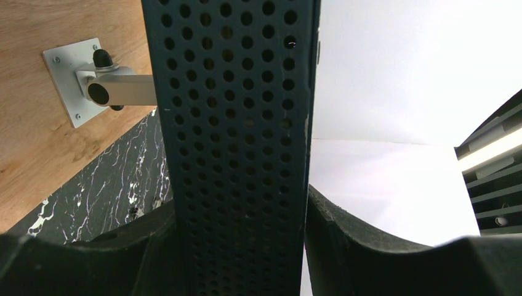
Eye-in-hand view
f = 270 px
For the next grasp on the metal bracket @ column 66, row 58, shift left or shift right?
left
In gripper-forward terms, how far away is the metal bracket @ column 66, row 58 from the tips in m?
about 0.221 m
